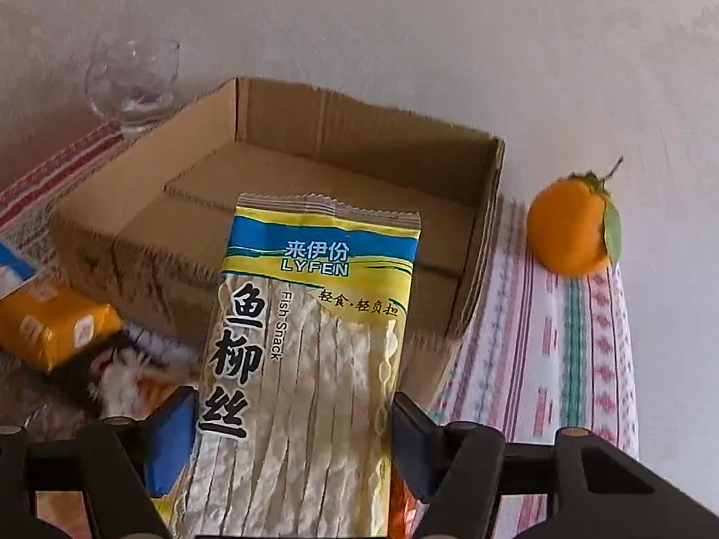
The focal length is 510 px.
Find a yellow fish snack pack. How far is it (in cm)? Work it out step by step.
Pixel: (300, 373)
Opposite edges: (202, 368), (393, 389)
Size in pixels = √((393 − 202)² + (389 − 368)²) = 192 px
Real size ≈ 5.3 cm
Distance from the camera = focal length × real size / size in pixels = 510 × 5.3 / 192 = 14.1 cm
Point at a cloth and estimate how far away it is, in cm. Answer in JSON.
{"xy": [545, 351], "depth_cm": 31.9}
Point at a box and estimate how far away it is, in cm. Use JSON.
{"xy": [235, 130], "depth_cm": 48.0}
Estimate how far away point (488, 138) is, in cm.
39.0
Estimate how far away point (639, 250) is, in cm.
42.5
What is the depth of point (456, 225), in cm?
40.2
